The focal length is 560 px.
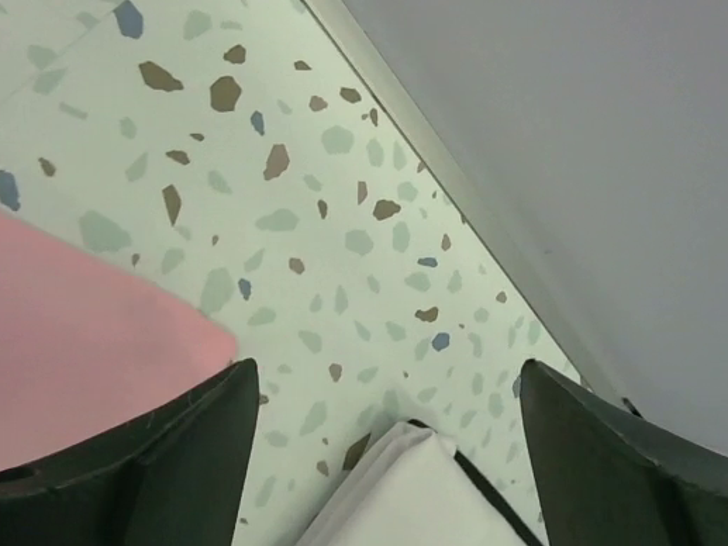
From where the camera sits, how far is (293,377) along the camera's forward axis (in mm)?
304

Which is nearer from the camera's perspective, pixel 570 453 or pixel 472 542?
pixel 570 453

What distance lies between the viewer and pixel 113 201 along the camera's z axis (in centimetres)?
25.3

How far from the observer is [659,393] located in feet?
1.552

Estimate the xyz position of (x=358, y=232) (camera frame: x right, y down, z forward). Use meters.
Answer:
(-0.003, -0.023, 0.327)

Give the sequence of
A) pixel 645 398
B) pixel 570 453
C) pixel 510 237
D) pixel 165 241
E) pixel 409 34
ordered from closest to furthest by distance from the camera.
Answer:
pixel 570 453 < pixel 165 241 < pixel 409 34 < pixel 510 237 < pixel 645 398

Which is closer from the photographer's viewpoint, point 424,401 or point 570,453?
point 570,453

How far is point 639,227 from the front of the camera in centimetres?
33.2

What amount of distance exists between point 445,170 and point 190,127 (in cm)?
17.1

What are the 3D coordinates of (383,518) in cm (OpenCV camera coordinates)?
(1.1, 13.6, 29.8)

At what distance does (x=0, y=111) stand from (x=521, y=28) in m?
0.234

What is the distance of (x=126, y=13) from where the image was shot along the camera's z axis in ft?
0.838

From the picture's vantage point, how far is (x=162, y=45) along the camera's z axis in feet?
0.867

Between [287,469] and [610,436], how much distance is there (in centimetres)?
24.5

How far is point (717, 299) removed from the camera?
340 mm

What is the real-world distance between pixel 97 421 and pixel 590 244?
0.314 m

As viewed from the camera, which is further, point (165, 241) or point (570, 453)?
point (165, 241)

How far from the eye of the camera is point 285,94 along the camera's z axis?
30.0cm

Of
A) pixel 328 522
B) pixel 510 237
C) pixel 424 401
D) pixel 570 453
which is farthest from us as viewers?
pixel 510 237

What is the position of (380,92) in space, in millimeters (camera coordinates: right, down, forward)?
(11, -108, 339)

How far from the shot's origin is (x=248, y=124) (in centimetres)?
28.8

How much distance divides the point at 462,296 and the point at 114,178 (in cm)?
22.3

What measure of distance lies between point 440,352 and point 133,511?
0.301 meters
